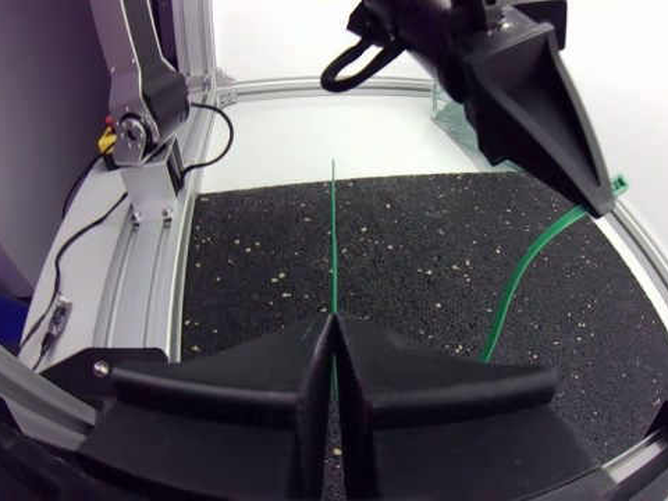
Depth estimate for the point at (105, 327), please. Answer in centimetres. Estimated at 21.8 centimetres.
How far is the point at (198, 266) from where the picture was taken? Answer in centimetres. The camera is 29.8 centimetres from the point at (198, 266).
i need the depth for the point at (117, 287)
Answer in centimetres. Close to 24.8 centimetres.
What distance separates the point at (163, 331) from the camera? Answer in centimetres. Close to 22.5 centimetres.
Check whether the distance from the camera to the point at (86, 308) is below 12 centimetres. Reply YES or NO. NO.
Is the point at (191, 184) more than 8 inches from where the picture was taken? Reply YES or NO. YES.
